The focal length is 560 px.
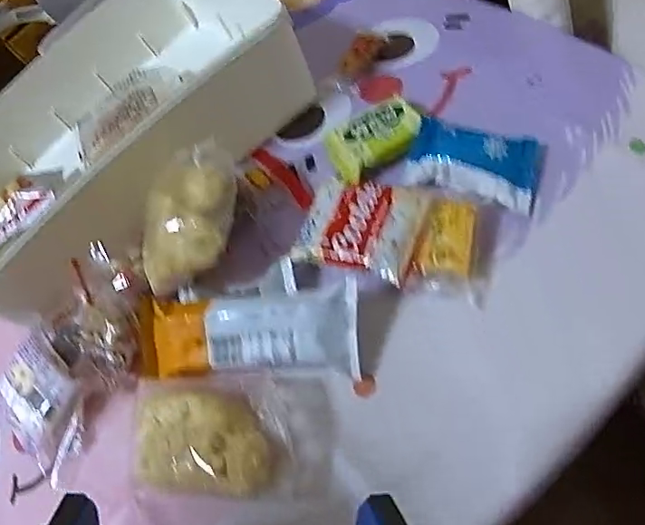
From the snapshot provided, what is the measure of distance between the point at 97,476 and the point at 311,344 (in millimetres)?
167

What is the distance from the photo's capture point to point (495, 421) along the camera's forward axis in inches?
10.15

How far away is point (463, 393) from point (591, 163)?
6.55 inches

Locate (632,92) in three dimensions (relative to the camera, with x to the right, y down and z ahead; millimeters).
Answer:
(217, -125, 331)

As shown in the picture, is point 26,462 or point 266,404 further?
point 26,462

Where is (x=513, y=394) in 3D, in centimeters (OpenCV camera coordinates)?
(9.7, 6.2, 26.1)

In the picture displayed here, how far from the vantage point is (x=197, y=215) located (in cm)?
32.3

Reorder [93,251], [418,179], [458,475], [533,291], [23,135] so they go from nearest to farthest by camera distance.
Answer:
1. [458,475]
2. [533,291]
3. [418,179]
4. [93,251]
5. [23,135]

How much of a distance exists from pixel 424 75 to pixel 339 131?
91 mm

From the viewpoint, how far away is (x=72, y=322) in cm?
38.4

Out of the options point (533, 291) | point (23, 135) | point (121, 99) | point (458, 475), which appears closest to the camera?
point (458, 475)

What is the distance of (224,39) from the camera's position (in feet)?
1.68

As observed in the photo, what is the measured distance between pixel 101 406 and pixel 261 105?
0.24m

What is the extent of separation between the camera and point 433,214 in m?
0.31

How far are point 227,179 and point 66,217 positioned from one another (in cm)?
11.2

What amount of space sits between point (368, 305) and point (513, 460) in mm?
118

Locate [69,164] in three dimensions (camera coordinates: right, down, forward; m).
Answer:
(-0.245, -0.105, 0.505)

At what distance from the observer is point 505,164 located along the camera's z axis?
311mm

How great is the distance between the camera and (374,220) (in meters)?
0.32

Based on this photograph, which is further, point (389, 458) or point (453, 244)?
point (453, 244)

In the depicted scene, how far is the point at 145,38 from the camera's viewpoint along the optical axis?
0.53 m

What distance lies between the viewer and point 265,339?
0.29 metres

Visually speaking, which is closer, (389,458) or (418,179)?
(389,458)
